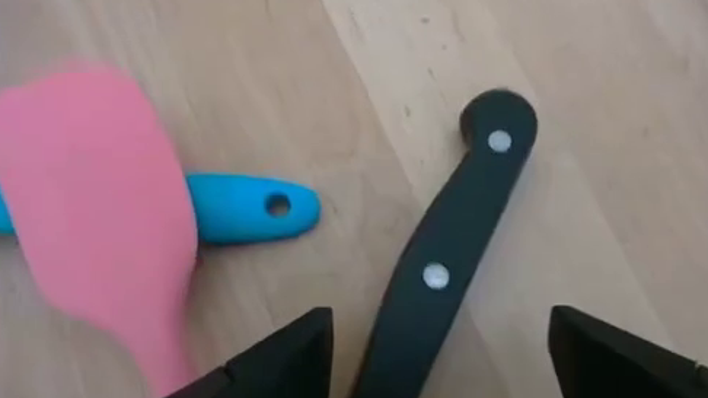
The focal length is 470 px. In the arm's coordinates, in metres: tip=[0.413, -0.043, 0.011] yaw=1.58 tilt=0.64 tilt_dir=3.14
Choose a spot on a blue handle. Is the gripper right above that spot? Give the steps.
Blue handle: at (254, 206)
Spot straight below the gripper: (441, 323)
Gap right in the image ≈ -0.047 m
Gap up in the image ≈ 0.029 m
Image right, in the arm's axes = (cos(yaw), sin(yaw)) = (cos(1.58), sin(1.58)) = (-0.009, 1.000)
Image up, in the arm's axes = (-sin(yaw), cos(yaw)) = (-1.000, -0.009)
Move = gap right · image right + gap up · image up = -0.047 · (-0.009, 1.000) + 0.029 · (-1.000, -0.009) = (-0.029, -0.047) m
Goal = tip + move = (0.413, -0.043) + (-0.029, -0.047) = (0.384, -0.090) m
Distance to move = √((-0.029)² + (-0.047)²) = 0.055 m
Lined up (within 0.02 m)? 0.055 ≥ 0.02, so no
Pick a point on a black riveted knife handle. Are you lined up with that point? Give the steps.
Black riveted knife handle: at (434, 271)
Spot straight below the gripper: (441, 323)
Gap right in the image ≈ -0.002 m
Gap up in the image ≈ 0.012 m
Image right, in the arm's axes = (cos(yaw), sin(yaw)) = (cos(1.58), sin(1.58)) = (-0.009, 1.000)
Image up, in the arm's axes = (-sin(yaw), cos(yaw)) = (-1.000, -0.009)
Move = gap right · image right + gap up · image up = -0.002 · (-0.009, 1.000) + 0.012 · (-1.000, -0.009) = (-0.012, -0.002) m
Goal = tip + move = (0.413, -0.043) + (-0.012, -0.002) = (0.401, -0.045) m
Distance to move = √((-0.012)² + (-0.002)²) = 0.012 m
Lined up (within 0.02 m)? 0.012 < 0.02, so yes
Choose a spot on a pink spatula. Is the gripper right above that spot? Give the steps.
Pink spatula: at (102, 199)
Spot straight below the gripper: (441, 323)
Gap right in the image ≈ -0.079 m
Gap up in the image ≈ 0.028 m
Image right, in the arm's axes = (cos(yaw), sin(yaw)) = (cos(1.58), sin(1.58)) = (-0.009, 1.000)
Image up, in the arm's axes = (-sin(yaw), cos(yaw)) = (-1.000, -0.009)
Move = gap right · image right + gap up · image up = -0.079 · (-0.009, 1.000) + 0.028 · (-1.000, -0.009) = (-0.027, -0.079) m
Goal = tip + move = (0.413, -0.043) + (-0.027, -0.079) = (0.386, -0.122) m
Distance to move = √((-0.027)² + (-0.079)²) = 0.083 m
Lined up (within 0.02 m)? 0.083 ≥ 0.02, so no
